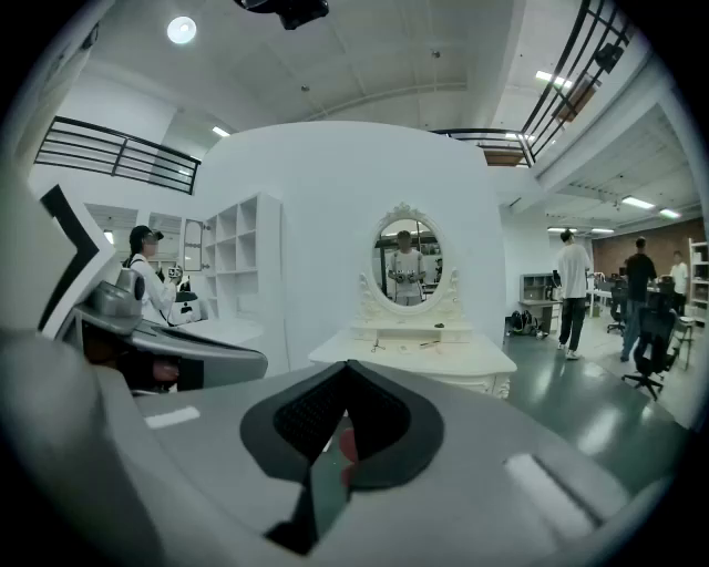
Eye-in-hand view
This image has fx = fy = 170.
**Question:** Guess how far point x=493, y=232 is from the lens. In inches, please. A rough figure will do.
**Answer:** 33 in or so.

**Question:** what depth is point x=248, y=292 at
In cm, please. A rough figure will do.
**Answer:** It's roughly 154 cm from the lens.

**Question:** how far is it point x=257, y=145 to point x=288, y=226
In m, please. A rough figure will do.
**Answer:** Close to 1.20 m.

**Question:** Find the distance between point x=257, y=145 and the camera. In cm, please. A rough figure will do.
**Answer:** 146 cm from the camera.

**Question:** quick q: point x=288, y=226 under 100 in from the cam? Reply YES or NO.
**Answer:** YES

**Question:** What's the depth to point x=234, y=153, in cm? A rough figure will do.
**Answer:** Around 159 cm.

